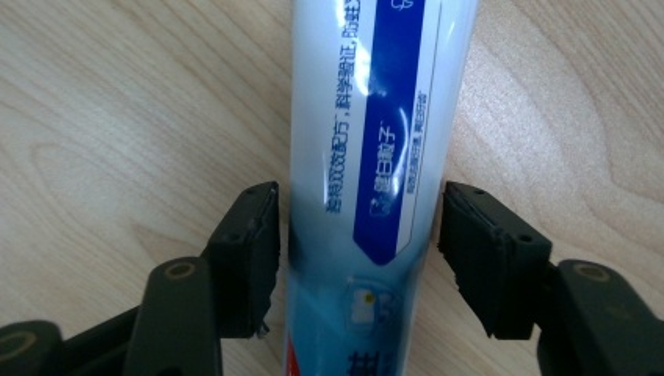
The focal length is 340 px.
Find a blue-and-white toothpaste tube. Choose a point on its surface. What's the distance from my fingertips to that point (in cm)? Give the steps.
Where the fingertips would meet: pixel (358, 214), depth ~ 11.2 cm
Blue-and-white toothpaste tube: pixel (381, 49), depth ~ 6.4 cm
Ahead = object depth - fingertip depth = 6.4 - 11.2 = -4.8 cm
Right of the fingertips ~ 0.1 cm
Down from the fingertips ~ -3.5 cm
Straight-line distance = sqrt(ahead**2 + right**2 + down**2) = sqrt((-4.8)**2 + 0.1**2 + (-3.5)**2) = 5.9 cm
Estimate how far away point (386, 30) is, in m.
0.064
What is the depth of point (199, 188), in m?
0.115
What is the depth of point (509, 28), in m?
0.097
